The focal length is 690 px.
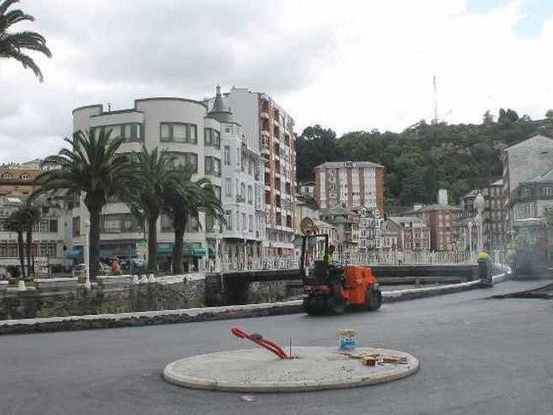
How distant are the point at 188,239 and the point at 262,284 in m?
8.49

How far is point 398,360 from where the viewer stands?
9827 millimetres

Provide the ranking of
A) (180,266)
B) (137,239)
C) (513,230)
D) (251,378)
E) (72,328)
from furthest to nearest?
(137,239) → (180,266) → (513,230) → (72,328) → (251,378)

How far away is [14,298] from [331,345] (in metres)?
20.3

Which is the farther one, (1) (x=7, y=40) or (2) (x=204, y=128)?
(2) (x=204, y=128)

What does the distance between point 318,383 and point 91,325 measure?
457 inches

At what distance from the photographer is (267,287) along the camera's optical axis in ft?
221

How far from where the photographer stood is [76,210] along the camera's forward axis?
72208 millimetres

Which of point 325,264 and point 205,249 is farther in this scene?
point 205,249

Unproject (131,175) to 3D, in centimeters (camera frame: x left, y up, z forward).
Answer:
(799, 175, 3786)

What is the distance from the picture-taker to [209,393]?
332 inches

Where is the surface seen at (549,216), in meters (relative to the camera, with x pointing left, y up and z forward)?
(-30.22, -1.02, 75.83)

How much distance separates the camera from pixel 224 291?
55700 mm

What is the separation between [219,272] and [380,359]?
45611mm

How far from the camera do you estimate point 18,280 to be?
102ft

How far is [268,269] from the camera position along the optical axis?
198 ft

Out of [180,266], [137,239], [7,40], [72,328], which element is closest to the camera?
[72,328]

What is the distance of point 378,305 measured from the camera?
2262 centimetres

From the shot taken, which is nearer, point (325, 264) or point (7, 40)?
point (325, 264)

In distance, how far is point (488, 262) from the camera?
3281cm

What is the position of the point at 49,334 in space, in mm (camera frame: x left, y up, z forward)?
(5711, -3198, 17307)

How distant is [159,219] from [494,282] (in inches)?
1550

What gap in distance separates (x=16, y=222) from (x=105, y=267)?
1388cm
